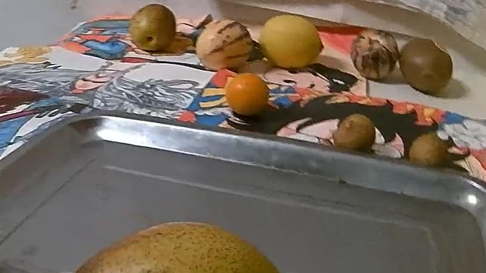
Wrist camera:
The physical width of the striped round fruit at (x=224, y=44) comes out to 5.4 centimetres.
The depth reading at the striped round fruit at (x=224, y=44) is 39.4 centimetres.
